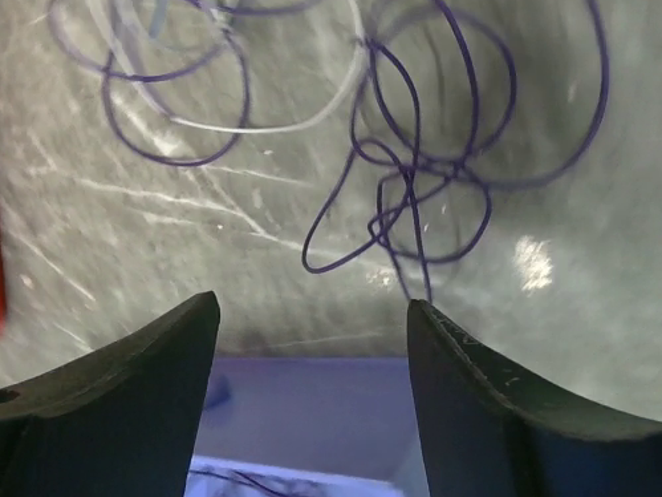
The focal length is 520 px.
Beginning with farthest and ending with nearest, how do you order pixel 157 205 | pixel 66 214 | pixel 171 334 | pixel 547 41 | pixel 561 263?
pixel 66 214 → pixel 157 205 → pixel 561 263 → pixel 547 41 → pixel 171 334

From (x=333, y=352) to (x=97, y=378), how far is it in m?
0.170

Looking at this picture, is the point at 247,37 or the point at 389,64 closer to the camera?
the point at 389,64

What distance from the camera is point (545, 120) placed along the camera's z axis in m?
0.173

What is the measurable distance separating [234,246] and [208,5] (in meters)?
0.109

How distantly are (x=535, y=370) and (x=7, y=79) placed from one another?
31.7 centimetres

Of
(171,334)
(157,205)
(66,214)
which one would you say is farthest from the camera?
(66,214)

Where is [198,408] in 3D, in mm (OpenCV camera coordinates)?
(-34, 41, 132)

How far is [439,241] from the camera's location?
20.5cm

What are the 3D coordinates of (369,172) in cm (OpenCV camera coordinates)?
(1.6, -3.1, 21.0)

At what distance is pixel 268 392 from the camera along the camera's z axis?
0.232 meters

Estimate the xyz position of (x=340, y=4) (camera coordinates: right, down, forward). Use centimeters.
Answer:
(0.3, -9.0, 19.2)

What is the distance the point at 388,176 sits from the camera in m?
0.206

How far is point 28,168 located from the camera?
314mm

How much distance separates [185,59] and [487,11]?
0.133m

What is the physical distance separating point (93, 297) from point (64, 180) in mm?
76

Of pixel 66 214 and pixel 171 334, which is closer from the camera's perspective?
pixel 171 334

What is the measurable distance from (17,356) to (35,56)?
241 millimetres

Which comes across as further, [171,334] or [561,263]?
[561,263]

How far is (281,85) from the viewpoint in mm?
214

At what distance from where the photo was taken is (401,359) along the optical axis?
229 millimetres

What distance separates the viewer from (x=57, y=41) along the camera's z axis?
0.876 feet

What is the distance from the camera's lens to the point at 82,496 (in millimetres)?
73
